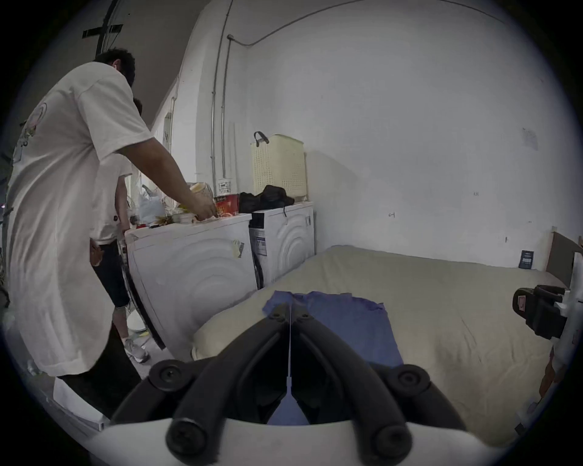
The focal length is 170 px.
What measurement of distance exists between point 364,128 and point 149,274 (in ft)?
4.900

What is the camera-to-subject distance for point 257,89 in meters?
1.519

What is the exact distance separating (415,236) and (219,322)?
1257mm

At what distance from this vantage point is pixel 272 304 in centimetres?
62.8

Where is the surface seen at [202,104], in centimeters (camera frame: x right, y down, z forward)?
(-86.5, -126.0, 121.4)

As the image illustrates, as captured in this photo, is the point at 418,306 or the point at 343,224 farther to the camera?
the point at 343,224

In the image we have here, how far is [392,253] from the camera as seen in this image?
1.079 meters

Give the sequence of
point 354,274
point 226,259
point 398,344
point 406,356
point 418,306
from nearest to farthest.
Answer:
1. point 406,356
2. point 398,344
3. point 418,306
4. point 226,259
5. point 354,274

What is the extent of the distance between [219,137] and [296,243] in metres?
1.303

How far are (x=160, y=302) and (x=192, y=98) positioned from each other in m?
1.862

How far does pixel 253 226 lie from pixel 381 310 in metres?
0.727

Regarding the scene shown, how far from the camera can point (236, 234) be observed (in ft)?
2.428

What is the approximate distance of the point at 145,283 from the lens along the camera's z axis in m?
0.420

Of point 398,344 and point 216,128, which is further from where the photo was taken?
point 216,128

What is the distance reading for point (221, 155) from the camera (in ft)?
4.925

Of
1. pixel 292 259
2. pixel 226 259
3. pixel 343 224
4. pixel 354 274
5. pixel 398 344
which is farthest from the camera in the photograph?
pixel 343 224

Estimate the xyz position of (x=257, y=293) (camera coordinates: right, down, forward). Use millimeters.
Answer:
(-154, 264, 727)

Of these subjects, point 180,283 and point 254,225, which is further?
point 254,225

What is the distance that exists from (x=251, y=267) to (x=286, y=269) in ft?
0.977

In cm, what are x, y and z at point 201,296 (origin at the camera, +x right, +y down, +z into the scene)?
(-36.8, 25.6, 60.6)

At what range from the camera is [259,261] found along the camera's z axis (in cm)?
96.4

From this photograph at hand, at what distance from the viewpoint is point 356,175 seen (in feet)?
3.884

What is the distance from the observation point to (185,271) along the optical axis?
550 mm
